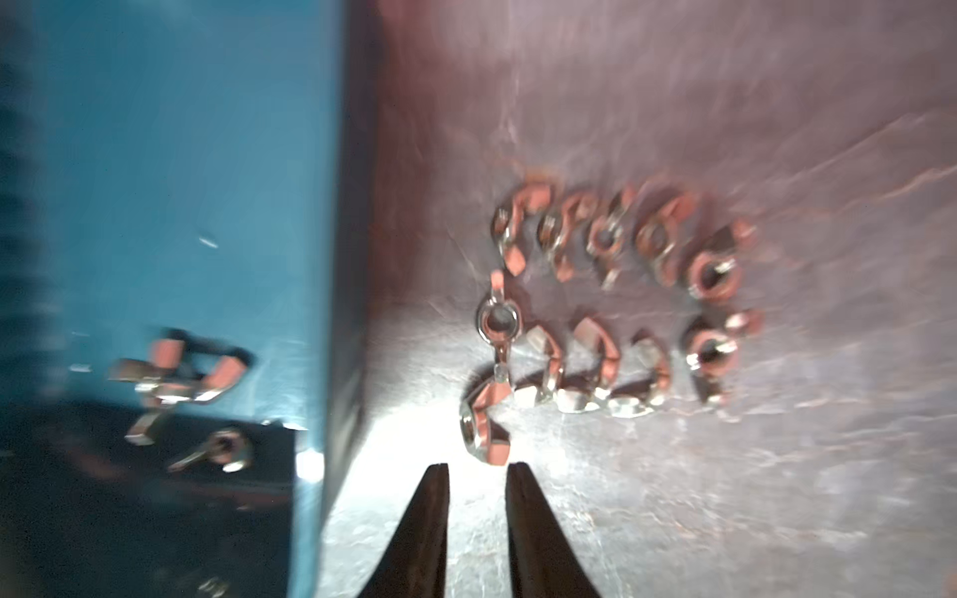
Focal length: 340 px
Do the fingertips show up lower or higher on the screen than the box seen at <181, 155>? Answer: The fingertips are lower in the shot.
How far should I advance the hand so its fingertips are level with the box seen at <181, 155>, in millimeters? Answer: It's 86 mm.
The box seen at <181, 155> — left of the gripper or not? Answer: Yes
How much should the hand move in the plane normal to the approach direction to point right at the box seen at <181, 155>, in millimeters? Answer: The gripper should go 123 mm to the left and 74 mm up.
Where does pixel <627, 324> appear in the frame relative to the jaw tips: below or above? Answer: In the frame, pixel <627, 324> is above the jaw tips.
